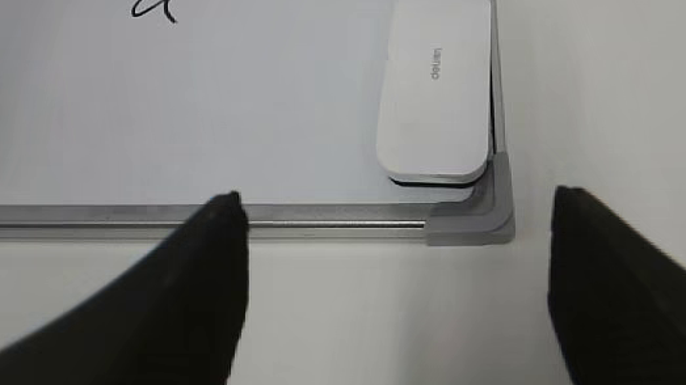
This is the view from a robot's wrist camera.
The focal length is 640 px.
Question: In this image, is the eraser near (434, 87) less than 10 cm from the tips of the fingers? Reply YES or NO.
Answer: NO

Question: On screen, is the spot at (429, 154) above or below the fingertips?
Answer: above

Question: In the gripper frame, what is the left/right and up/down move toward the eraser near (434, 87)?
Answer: 2.8 cm to the right, 7.8 cm down

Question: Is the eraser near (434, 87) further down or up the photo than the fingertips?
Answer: up

